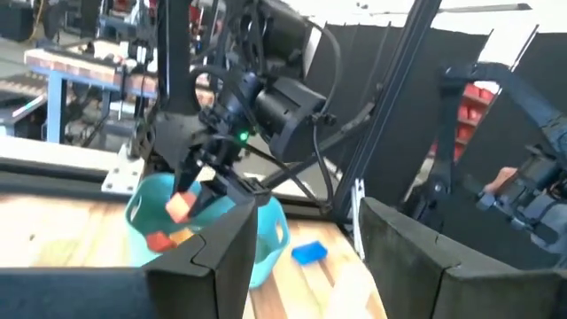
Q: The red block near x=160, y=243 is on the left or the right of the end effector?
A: Left.
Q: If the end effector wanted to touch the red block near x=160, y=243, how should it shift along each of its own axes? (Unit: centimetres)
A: Left by 17.3 cm, then down by 17.0 cm, then forward by 21.6 cm.
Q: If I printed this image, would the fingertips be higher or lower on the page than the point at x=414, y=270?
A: Higher.
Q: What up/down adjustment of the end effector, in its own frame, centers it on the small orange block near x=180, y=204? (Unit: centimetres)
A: Down by 12.3 cm.
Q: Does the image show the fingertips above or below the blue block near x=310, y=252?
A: Above.
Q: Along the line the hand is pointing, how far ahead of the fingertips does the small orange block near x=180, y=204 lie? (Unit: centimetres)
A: 23.3 cm.
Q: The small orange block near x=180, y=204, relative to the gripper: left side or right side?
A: Left.
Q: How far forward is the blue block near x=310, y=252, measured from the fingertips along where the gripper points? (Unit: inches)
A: 12.1 in.
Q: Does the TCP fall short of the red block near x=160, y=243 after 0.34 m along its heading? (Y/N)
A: N.
